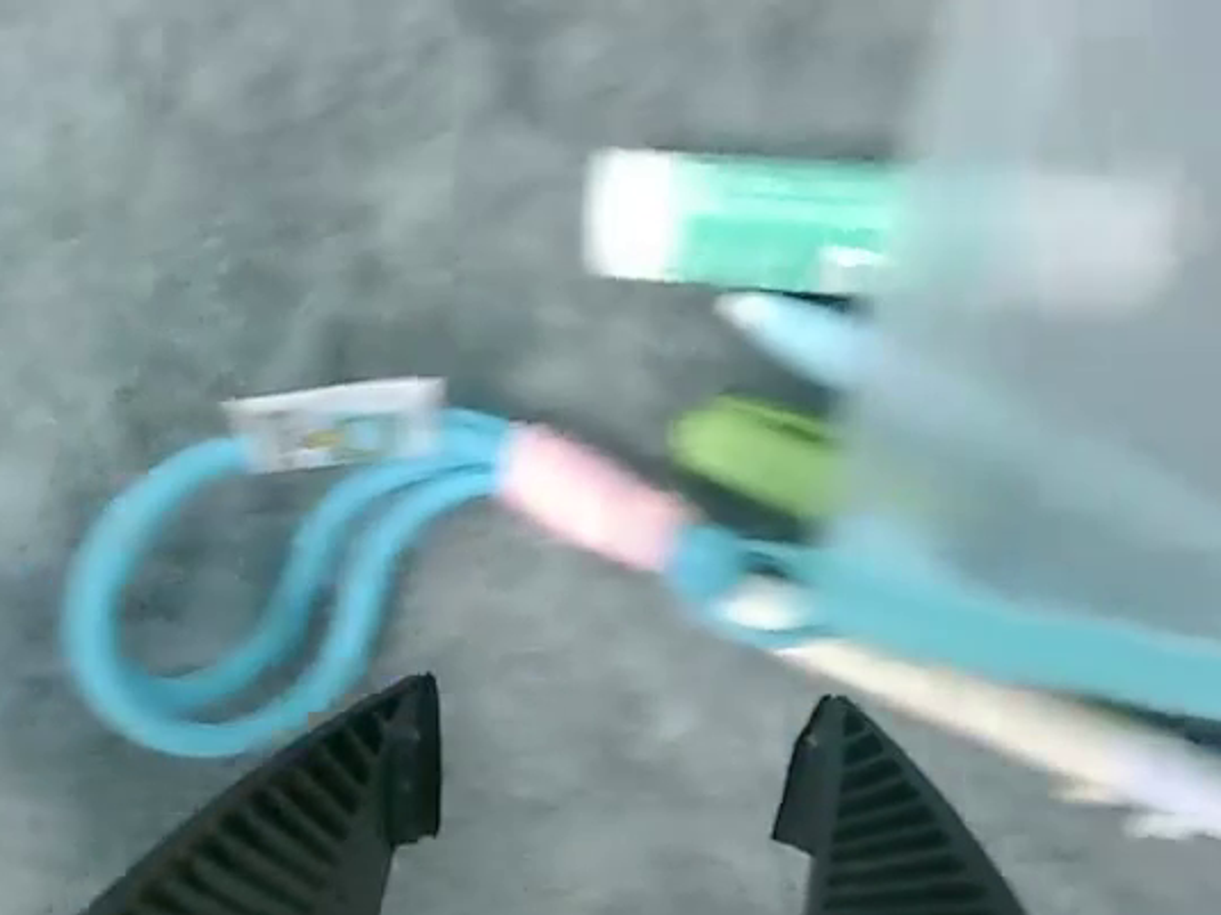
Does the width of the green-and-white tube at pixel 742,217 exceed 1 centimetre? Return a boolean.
True
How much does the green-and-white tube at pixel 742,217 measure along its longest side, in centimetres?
It comes to about 5.0 centimetres.
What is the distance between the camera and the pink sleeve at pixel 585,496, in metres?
I'd estimate 0.177 metres.
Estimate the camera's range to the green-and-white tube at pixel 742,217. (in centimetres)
The green-and-white tube at pixel 742,217 sits about 16.7 centimetres away.
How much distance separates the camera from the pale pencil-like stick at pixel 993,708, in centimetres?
Depth: 17.0 centimetres.
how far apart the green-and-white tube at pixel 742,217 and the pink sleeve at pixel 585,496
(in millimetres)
roughly 52 millimetres
